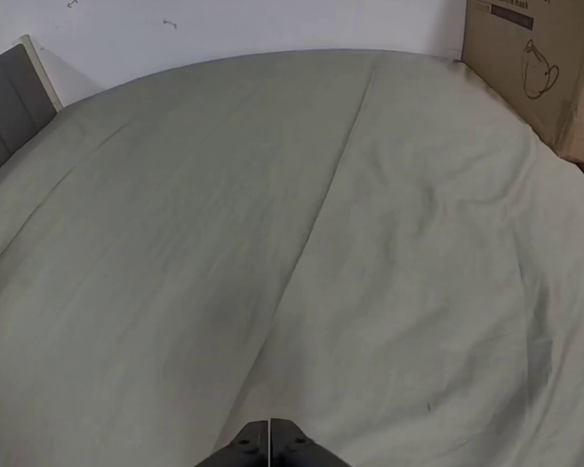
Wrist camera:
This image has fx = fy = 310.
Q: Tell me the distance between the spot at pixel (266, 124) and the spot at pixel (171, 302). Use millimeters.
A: 338mm
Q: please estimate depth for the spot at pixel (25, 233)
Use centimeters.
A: 38.3cm
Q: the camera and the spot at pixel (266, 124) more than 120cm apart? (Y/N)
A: N
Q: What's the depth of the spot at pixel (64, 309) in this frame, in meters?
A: 0.267m
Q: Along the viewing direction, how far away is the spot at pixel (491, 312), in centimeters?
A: 23.2cm
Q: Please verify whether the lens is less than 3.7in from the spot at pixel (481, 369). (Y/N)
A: N
